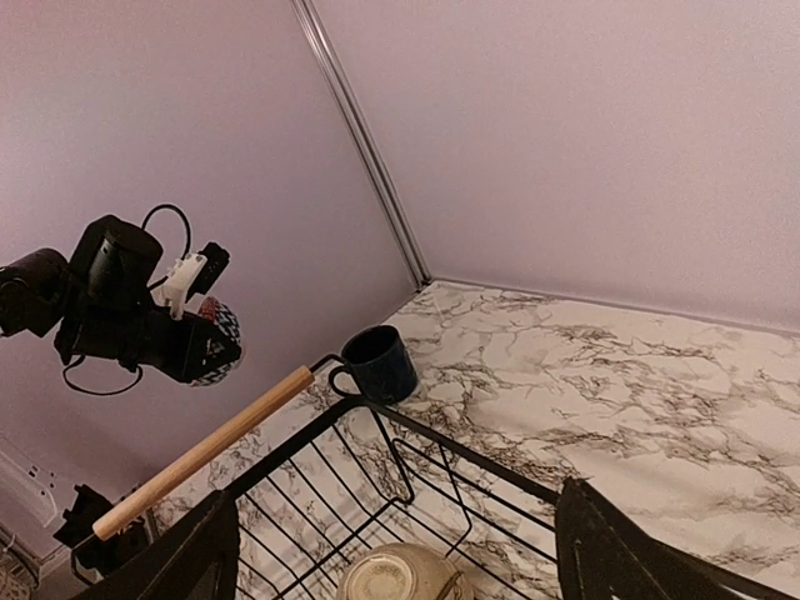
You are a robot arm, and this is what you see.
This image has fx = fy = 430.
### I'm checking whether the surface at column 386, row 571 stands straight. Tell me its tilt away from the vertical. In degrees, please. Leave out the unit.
89

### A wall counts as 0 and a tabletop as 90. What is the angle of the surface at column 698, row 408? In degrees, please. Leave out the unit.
90

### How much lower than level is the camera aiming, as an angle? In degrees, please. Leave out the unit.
25

